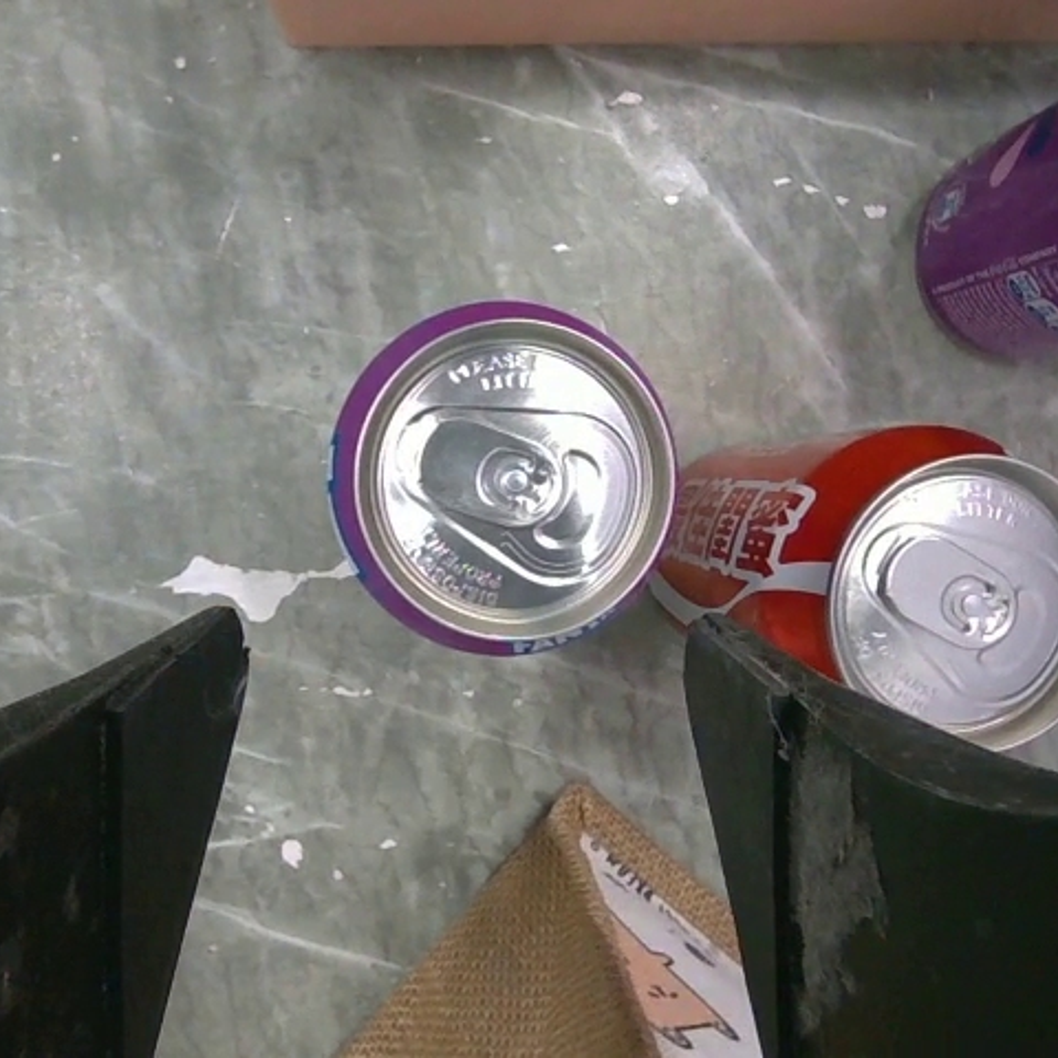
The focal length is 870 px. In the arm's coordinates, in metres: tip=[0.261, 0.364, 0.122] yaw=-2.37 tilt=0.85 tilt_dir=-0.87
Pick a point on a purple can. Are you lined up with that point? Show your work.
Purple can: at (503, 468)
Going straight down, the gripper lands at: (479, 620)
Error right in the image: about 0.004 m
Error up in the image: about 0.026 m
Image right, in the arm's axes = (cos(yaw), sin(yaw)) = (cos(-2.37), sin(-2.37)) = (-0.717, -0.697)
Image up, in the arm's axes = (-sin(yaw), cos(yaw)) = (0.697, -0.717)
Move = error right * image right + error up * image up = 0.004 * (-0.717, -0.697) + 0.026 * (0.697, -0.717) = (0.015, -0.021) m
Target = tip + move = (0.261, 0.364) + (0.015, -0.021) = (0.276, 0.343) m
Distance to move = sqrt(0.015^2 + (-0.021)^2) = 0.026 m
Lined up (within 0.02 m)? 0.026 >= 0.02, so no
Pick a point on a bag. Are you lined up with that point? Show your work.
Bag: at (591, 953)
Going straight down, the gripper lands at: (479, 620)
Error right in the image: about 0.029 m
Error up in the image: about -0.087 m
Image right, in the arm's axes = (cos(yaw), sin(yaw)) = (cos(-2.37), sin(-2.37)) = (-0.717, -0.697)
Image up, in the arm's axes = (-sin(yaw), cos(yaw)) = (0.697, -0.717)
Move = error right * image right + error up * image up = 0.029 * (-0.717, -0.697) + (-0.087) * (0.697, -0.717) = (-0.081, 0.042) m
Target = tip + move = (0.261, 0.364) + (-0.081, 0.042) = (0.180, 0.406) m
Distance to move = sqrt((-0.081)^2 + 0.042^2) = 0.091 m
Lined up (within 0.02 m)? 0.091 >= 0.02, so no
